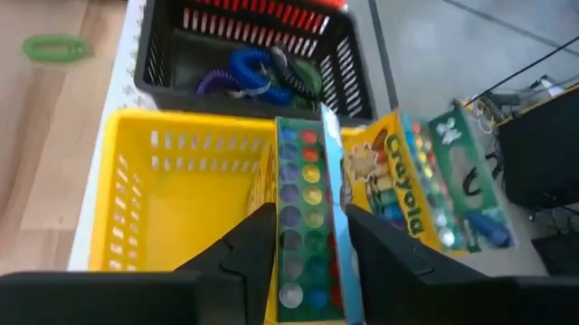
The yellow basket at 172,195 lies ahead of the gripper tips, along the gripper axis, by 7 cm.
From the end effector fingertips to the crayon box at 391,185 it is 5 cm.
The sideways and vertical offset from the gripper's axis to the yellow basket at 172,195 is 8 cm left and 3 cm down.
